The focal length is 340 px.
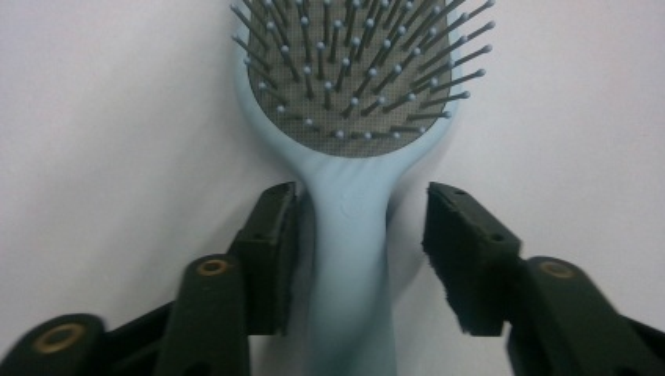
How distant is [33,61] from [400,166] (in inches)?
5.09

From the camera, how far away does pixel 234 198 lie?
0.114 m

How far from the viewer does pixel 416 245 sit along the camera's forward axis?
117 millimetres

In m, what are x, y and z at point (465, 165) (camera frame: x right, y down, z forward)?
(0.048, -0.008, 0.123)

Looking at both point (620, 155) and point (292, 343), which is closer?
point (292, 343)

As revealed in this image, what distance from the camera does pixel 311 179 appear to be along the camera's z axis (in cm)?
8.6

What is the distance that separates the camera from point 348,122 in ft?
0.281

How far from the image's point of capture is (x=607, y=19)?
0.452 ft

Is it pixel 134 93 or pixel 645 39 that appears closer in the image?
pixel 134 93

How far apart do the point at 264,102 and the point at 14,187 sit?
0.091 metres

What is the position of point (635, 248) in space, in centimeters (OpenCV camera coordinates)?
(11.1, 2.2, 12.3)

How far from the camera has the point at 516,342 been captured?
0.064m

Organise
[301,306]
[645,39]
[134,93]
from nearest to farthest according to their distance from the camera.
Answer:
1. [301,306]
2. [134,93]
3. [645,39]

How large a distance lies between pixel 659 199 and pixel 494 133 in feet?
0.220

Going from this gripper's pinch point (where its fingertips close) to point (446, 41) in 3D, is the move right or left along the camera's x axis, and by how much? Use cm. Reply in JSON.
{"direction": "right", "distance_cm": 2.0}

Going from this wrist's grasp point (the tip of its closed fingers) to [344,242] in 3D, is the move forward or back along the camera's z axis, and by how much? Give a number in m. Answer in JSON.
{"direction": "back", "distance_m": 0.030}

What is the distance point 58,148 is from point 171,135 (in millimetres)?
37

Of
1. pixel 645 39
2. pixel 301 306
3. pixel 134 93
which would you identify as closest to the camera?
pixel 301 306

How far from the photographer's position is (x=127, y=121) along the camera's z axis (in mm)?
116

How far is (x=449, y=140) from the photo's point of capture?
0.406 ft

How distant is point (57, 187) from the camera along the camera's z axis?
110 mm

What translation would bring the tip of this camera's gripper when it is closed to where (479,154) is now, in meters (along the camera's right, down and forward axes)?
(0.044, -0.020, 0.010)

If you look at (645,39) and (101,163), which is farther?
(645,39)

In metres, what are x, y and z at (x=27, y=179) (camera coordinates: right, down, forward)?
(-0.099, -0.003, 0.110)

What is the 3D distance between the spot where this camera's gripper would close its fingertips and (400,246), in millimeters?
19
